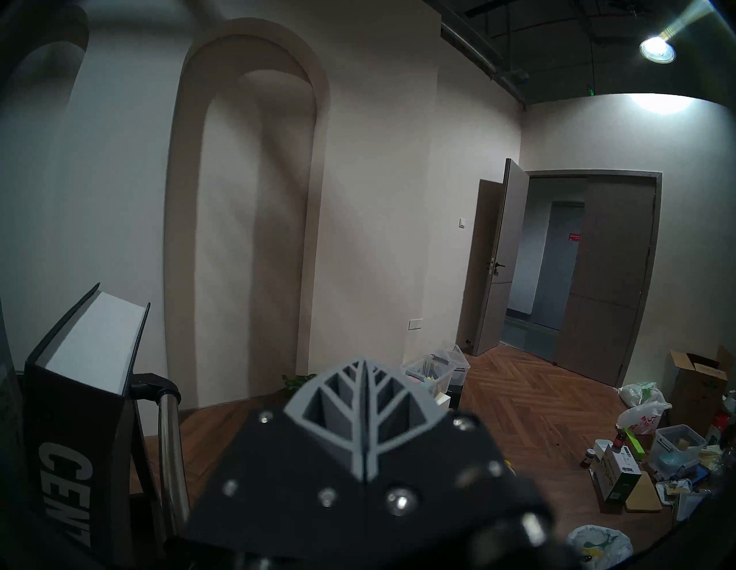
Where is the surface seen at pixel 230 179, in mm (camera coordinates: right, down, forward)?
(-730, -580, 1458)

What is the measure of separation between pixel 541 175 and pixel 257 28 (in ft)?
10.42

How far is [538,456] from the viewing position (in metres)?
1.45

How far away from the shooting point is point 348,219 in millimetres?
1714

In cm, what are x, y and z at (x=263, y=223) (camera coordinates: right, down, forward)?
(-59.1, -36.7, 161.0)

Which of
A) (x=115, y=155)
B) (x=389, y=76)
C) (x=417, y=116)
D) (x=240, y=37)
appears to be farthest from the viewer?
(x=417, y=116)

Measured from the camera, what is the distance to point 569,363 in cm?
277.3

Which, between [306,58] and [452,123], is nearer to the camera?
[306,58]

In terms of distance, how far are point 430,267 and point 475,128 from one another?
1478mm

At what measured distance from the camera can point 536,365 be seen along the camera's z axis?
9.485ft

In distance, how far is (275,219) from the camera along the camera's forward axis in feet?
5.41

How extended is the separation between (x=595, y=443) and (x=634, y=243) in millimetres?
1956

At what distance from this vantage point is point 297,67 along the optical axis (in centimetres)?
152.2

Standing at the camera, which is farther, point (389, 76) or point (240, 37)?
point (389, 76)

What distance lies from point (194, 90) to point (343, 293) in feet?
4.60

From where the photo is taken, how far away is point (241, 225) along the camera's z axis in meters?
1.54

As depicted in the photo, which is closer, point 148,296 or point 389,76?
point 148,296

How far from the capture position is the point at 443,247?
103.74 inches

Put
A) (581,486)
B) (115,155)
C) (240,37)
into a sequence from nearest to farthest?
(115,155)
(581,486)
(240,37)

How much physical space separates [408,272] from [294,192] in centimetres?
99.7

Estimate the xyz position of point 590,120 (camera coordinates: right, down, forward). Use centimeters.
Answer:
(238.7, -175.2, 244.9)

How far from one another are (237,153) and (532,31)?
13.325 ft

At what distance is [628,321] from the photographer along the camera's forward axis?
2.29m
